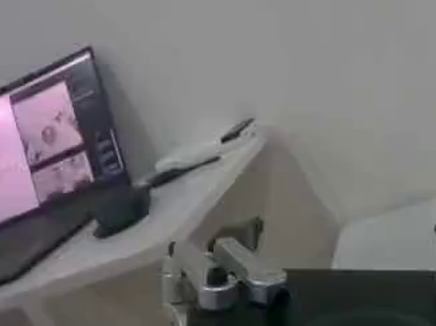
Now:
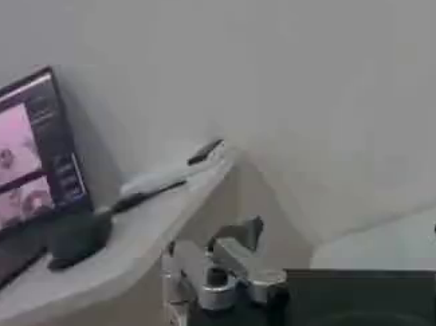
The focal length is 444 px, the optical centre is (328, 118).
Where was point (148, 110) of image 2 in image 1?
[181, 90]
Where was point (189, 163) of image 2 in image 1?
[222, 140]
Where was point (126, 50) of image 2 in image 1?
[161, 30]
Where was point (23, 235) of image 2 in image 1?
[65, 206]
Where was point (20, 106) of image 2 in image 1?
[62, 84]
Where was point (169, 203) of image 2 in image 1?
[204, 178]
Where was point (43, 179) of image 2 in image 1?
[83, 154]
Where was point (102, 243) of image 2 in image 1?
[141, 214]
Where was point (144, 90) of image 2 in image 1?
[178, 70]
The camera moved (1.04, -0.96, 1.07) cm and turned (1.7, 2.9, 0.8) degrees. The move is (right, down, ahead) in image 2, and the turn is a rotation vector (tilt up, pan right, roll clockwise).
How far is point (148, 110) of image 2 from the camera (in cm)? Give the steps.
In image 1: (181, 90)
Lens distortion: small
Corrected for the turn = (181, 90) rotated by (-1.7, -2.9, -0.8) degrees = (156, 105)
Shift in x = 156 - 148 = 8 px, too small to triangulate
Estimated depth ≈ 74.3 cm
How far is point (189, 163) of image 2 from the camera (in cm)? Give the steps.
In image 1: (222, 140)
Lens distortion: small
Corrected for the turn = (222, 140) rotated by (-1.7, -2.9, -0.8) degrees = (198, 155)
Shift in x = 198 - 189 = 9 px, too small to triangulate
Estimated depth ≈ 66.5 cm
